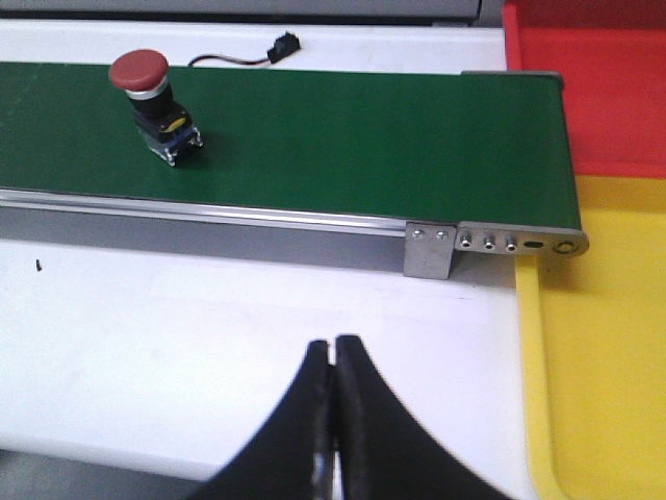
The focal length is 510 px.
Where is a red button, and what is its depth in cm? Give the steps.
Location: (139, 70)
Edge pixels: (109, 70), (167, 70)
Size in the image = 167 − 109 = 58 px
Physical size ≈ 3.7 cm
Distance = focal length × physical size ÷ size in the image = 510 × 3.7 ÷ 58 = 32.5 cm
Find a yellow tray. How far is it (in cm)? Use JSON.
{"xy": [593, 307], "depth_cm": 35.8}
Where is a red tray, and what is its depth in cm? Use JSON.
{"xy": [605, 44], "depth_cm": 51.6}
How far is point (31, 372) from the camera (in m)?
0.370
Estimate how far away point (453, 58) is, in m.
0.527
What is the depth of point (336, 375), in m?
0.095
